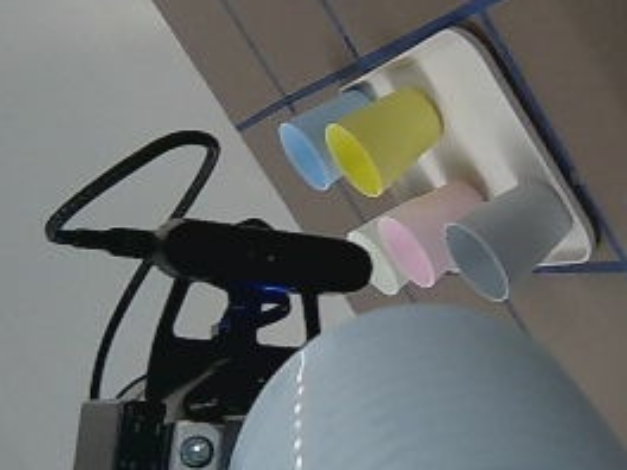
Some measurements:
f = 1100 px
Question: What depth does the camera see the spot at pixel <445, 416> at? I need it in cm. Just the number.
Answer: 14.7

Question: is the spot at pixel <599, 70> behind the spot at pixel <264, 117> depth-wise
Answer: no

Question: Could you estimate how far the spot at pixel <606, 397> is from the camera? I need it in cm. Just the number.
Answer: 103.3

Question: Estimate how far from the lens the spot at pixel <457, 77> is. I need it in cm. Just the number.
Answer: 90.1

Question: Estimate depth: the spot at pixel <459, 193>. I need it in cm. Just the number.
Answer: 98.8

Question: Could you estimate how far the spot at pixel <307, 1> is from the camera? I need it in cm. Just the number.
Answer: 106.1

